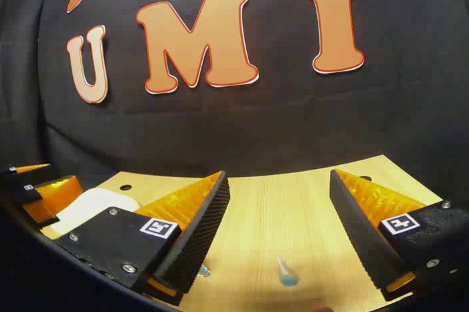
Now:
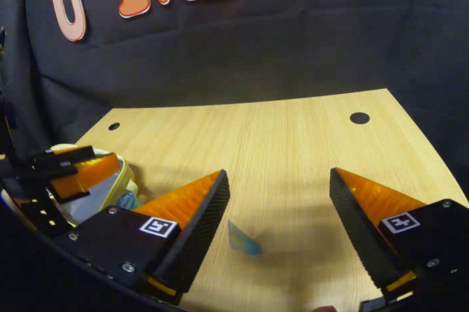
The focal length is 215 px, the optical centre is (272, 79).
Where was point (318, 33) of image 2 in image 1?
[324, 114]
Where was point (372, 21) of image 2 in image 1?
[369, 99]
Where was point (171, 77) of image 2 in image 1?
[189, 152]
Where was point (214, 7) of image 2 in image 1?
[236, 92]
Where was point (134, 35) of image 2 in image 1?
[157, 109]
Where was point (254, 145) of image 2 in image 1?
[274, 211]
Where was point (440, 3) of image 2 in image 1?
[424, 73]
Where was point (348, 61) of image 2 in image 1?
[350, 136]
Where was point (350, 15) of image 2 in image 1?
[350, 97]
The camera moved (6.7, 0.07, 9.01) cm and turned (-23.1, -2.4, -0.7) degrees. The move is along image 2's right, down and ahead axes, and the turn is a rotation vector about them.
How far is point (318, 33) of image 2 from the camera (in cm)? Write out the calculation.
In image 1: (324, 114)
Lens distortion: too large to triangulate
Depth by eye: about 52.6 cm
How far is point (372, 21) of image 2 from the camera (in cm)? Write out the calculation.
In image 1: (369, 99)
Lens distortion: too large to triangulate
Depth by eye: about 49.4 cm
